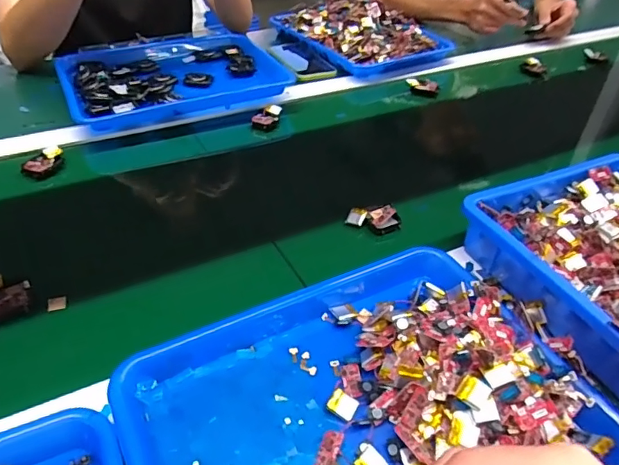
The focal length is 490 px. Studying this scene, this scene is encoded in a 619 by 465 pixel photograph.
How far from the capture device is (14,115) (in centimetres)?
71.5

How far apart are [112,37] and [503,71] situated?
2.647 feet

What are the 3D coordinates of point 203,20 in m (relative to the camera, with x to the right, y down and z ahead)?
(-0.317, -0.632, 1.468)

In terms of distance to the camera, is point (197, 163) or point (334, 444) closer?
point (334, 444)

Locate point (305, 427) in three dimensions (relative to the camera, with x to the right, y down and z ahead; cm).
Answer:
(-0.3, 14.6, 36.6)

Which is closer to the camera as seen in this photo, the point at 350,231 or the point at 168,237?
the point at 350,231

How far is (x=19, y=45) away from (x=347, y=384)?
735 mm

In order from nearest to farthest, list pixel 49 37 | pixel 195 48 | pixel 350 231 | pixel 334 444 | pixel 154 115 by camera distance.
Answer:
pixel 334 444
pixel 350 231
pixel 154 115
pixel 49 37
pixel 195 48

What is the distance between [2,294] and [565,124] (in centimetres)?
131.8

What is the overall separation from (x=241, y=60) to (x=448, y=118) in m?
0.71

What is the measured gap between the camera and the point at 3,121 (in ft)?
2.29

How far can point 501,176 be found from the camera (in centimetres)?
137.7

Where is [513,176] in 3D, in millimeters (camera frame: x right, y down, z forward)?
(562, -153, 1367)

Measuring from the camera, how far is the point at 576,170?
1.853 feet

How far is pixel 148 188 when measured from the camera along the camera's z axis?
3.134 ft

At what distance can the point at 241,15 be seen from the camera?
0.94 m

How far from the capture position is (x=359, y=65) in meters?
0.86

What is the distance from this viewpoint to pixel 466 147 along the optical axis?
4.431ft

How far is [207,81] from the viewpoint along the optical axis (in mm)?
768

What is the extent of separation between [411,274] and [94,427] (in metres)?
0.31

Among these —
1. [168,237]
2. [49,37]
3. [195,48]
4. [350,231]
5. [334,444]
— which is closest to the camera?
[334,444]

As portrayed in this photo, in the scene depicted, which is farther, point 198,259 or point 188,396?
point 198,259

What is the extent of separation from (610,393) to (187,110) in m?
0.61
